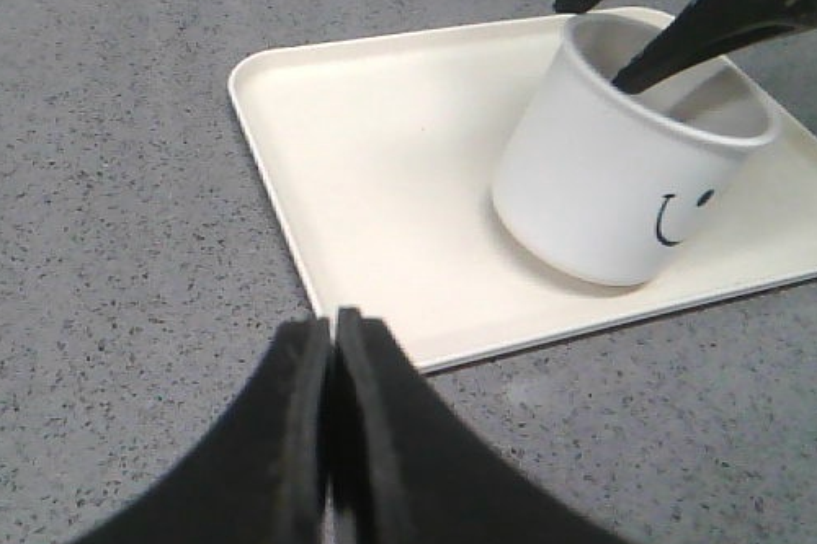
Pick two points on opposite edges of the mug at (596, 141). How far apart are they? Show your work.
Real size: about 8.2 cm
Edge pixels: (527, 108), (717, 200)
Size in the image = sqrt((717 - 527)^2 + (200 - 108)^2) = 211 px
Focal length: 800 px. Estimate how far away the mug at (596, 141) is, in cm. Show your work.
Depth = focal length * real size / size in the image = 800 * 8.2 / 211 = 31.1 cm
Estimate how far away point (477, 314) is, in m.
0.343
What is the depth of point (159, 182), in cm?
38.8
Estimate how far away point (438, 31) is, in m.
0.482
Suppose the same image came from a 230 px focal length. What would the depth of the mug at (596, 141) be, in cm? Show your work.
Depth = focal length * real size / size in the image = 230 * 8.2 / 211 = 8.9 cm
